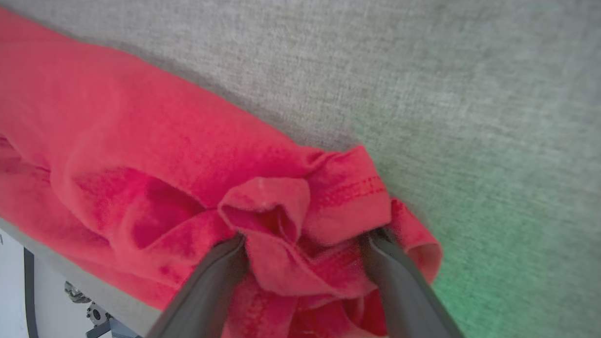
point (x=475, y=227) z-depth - 7.6cm
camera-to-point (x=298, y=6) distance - 8.1cm
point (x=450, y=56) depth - 7.0cm
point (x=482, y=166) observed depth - 7.2cm
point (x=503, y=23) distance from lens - 6.5cm
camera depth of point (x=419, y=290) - 6.3cm
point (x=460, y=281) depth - 8.0cm
